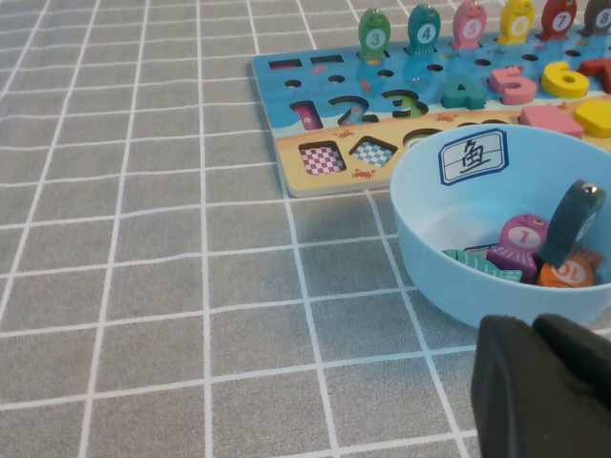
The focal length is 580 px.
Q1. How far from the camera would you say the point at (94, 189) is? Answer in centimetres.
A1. 39.7 centimetres.

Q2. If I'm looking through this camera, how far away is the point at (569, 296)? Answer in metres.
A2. 0.245 metres.

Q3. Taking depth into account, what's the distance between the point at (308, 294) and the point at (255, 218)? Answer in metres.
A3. 0.076 metres.

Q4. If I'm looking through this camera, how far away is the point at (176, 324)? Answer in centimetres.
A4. 30.3 centimetres.

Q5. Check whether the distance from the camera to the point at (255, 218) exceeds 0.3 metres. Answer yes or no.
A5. Yes.

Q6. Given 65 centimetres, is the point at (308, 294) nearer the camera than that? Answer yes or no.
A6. Yes.

